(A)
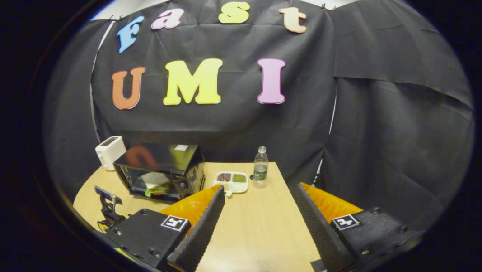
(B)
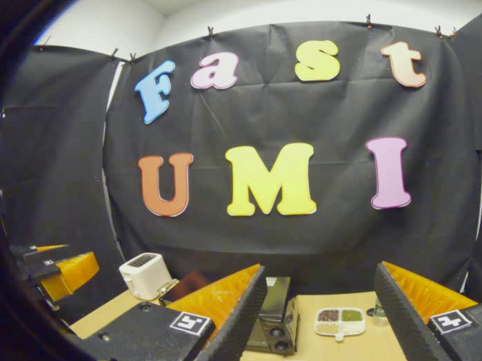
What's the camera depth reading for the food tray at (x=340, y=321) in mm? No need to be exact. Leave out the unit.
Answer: 495
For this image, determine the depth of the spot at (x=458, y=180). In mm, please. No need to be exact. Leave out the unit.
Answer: 529
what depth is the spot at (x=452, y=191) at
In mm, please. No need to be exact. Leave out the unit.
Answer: 547
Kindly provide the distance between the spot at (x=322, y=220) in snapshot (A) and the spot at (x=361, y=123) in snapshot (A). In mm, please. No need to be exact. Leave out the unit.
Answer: 726
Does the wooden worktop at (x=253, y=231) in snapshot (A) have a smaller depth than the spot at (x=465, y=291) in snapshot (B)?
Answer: yes
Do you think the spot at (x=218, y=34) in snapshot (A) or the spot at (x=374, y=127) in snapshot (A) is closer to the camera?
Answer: spot at (x=374, y=127) in snapshot (A)
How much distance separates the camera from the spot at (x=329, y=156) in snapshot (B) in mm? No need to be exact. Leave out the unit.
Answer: 761
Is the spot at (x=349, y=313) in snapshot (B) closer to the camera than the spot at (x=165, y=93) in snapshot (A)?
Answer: yes
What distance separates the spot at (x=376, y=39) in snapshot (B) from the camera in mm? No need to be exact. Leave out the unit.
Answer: 655
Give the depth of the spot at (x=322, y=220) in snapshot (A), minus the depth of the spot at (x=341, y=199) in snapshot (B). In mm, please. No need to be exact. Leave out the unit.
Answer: -668
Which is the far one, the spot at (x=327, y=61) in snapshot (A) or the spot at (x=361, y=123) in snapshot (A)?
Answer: spot at (x=327, y=61) in snapshot (A)
